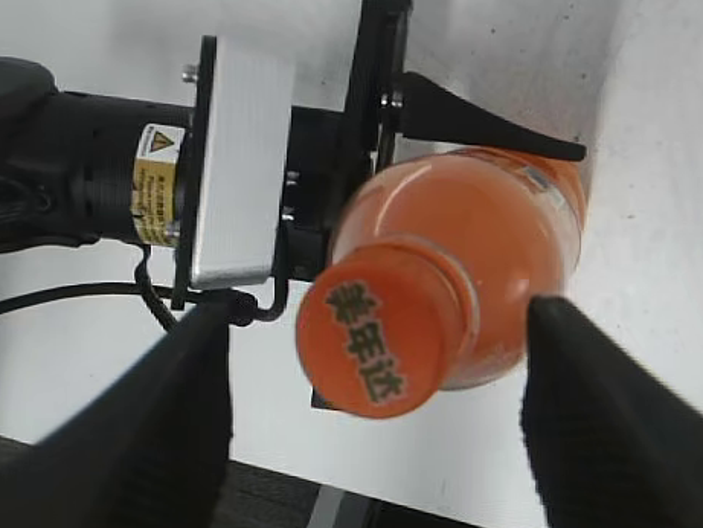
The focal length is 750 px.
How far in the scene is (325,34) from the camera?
369 mm

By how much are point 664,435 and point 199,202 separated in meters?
0.163

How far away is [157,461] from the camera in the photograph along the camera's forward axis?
0.291 ft

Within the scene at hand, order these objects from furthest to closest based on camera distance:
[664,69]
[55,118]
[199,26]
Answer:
[199,26] → [664,69] → [55,118]

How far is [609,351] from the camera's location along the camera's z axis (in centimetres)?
9.8

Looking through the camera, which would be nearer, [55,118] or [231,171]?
[231,171]

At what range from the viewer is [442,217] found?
173 mm

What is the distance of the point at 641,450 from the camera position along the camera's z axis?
0.077 meters

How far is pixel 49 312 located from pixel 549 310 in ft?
1.347

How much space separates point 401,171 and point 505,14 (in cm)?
18.2

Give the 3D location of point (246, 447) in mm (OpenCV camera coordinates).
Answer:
(-59, 103, 436)

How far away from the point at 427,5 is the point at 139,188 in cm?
16.4

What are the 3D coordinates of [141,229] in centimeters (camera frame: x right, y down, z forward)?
(-8.1, -1.4, 29.4)

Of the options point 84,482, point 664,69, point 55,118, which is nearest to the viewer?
point 84,482

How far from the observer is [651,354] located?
0.350 meters

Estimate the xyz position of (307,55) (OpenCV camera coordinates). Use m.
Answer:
(-0.023, -0.106, 0.374)

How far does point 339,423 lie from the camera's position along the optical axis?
1.354ft

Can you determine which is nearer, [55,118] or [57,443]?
[57,443]

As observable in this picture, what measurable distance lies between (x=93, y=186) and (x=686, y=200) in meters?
0.251

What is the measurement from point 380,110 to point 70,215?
0.126 meters

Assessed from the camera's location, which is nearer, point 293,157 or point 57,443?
point 57,443

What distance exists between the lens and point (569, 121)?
1.113 ft

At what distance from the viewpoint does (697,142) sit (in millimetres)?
323
